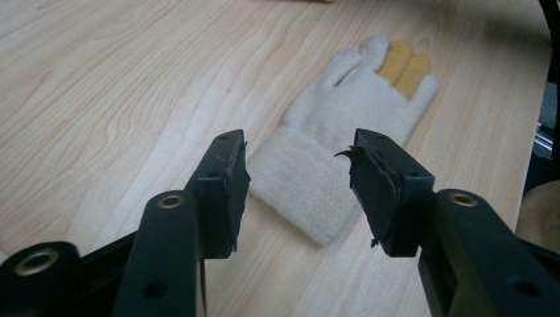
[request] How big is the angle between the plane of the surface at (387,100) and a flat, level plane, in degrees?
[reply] 20
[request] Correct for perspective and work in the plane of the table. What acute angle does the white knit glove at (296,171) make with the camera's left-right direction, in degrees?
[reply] 52
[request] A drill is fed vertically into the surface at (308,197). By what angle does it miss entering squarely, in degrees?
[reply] 4
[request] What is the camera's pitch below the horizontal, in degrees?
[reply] 62
